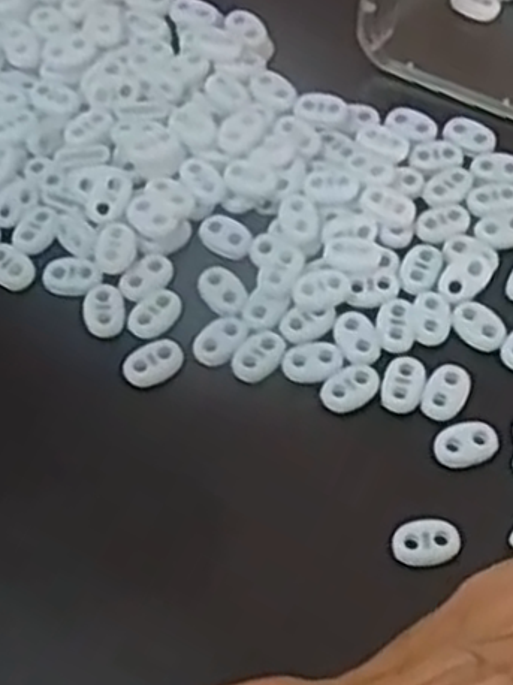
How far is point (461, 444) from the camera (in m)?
0.385
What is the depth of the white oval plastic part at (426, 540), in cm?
37.1
